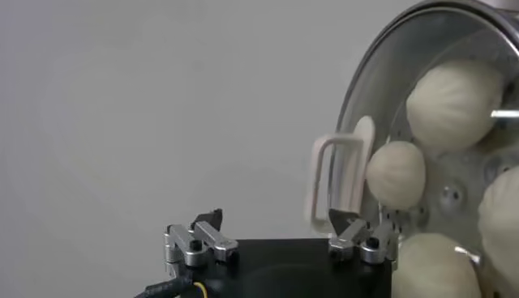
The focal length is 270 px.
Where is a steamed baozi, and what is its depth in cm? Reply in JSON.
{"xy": [456, 94], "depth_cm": 20.5}
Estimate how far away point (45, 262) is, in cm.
57.1
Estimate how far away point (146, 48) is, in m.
0.535
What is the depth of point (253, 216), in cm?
57.2
